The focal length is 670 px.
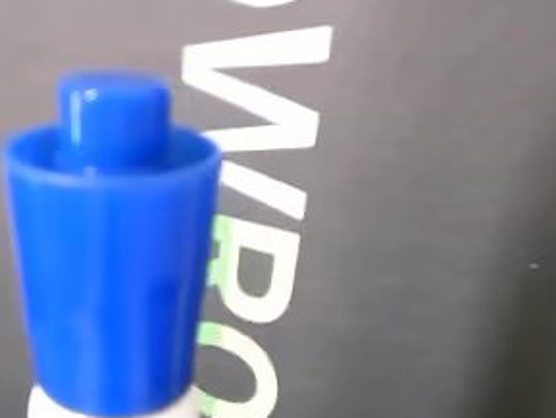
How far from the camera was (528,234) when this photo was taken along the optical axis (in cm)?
17.4

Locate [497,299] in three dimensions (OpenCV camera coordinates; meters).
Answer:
(0.054, 0.023, 0.182)

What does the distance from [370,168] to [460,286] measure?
3.8 centimetres

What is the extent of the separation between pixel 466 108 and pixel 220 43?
0.062 metres

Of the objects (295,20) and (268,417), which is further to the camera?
(268,417)

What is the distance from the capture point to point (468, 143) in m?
0.170

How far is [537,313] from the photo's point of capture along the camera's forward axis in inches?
7.08

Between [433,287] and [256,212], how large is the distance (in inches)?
1.99

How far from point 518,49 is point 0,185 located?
0.530 ft

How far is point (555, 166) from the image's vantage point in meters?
0.167

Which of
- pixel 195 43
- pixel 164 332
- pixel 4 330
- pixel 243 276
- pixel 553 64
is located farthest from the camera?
pixel 4 330

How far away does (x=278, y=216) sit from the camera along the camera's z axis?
19.3 centimetres

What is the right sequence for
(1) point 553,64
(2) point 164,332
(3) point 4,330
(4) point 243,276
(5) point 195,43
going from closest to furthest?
(2) point 164,332 → (1) point 553,64 → (5) point 195,43 → (4) point 243,276 → (3) point 4,330

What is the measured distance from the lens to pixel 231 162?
191mm

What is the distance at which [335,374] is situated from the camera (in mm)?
205

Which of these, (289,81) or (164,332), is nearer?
(164,332)

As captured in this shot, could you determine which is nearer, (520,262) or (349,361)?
(520,262)

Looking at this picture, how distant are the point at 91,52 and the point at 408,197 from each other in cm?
9.8

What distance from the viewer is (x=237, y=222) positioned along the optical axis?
0.197 meters

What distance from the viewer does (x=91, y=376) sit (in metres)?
0.071

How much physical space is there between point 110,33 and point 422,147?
0.090m

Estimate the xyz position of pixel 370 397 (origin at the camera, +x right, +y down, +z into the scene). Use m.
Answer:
(0.027, 0.056, 0.204)

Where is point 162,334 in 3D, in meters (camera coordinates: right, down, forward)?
(-0.012, 0.014, 0.072)
